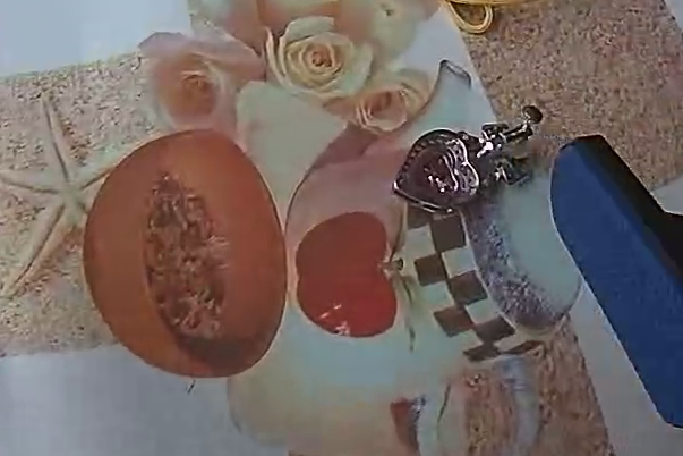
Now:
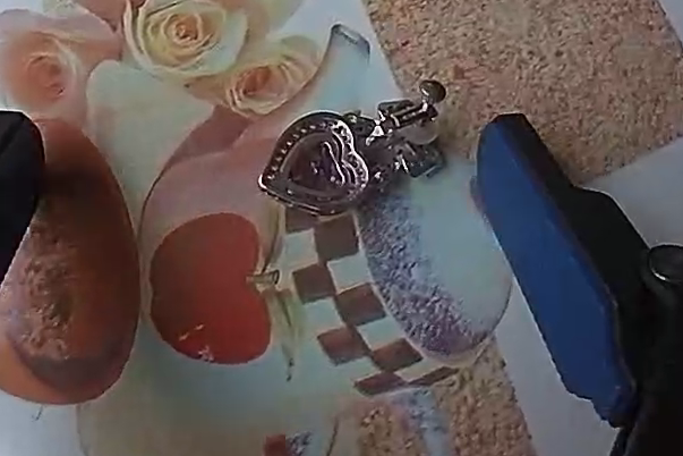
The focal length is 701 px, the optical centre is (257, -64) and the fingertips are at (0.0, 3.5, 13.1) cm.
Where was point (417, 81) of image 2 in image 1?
[512, 108]
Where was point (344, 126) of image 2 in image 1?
[459, 142]
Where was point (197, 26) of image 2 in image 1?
[330, 55]
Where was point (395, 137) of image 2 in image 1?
[498, 152]
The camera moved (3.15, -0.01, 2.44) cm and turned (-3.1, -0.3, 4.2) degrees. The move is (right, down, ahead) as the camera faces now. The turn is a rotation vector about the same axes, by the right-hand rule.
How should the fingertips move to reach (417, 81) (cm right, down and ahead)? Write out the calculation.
Match in image 1: (512, 108)
Lens distortion: too large to triangulate
Depth by eye ≈ 13.0 cm
Right of the camera ≈ 3.1 cm
Down from the camera ≈ 2.8 cm
From the fingertips = (right, down, depth) - fingertips = (3.1, 2.8, 13.0) - (0.0, 3.5, 13.1) = (3.1, -0.7, -0.1) cm
Between the fingers? maybe
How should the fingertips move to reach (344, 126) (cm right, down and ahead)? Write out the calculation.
Match in image 1: (459, 142)
Lens distortion: too large to triangulate
Depth by eye ≈ 11.9 cm
Right of the camera = (x - centre x) × depth / focal length = (344 - 257) × 11.9 / 701 = 1.5 cm
Down from the camera = (y - centre y) × depth / focal length = (126 - (-64)) × 11.9 / 701 = 3.2 cm
From the fingertips = (right, down, depth) - fingertips = (1.5, 3.2, 11.9) - (0.0, 3.5, 13.1) = (1.5, -0.3, -1.2) cm
Between the fingers? yes
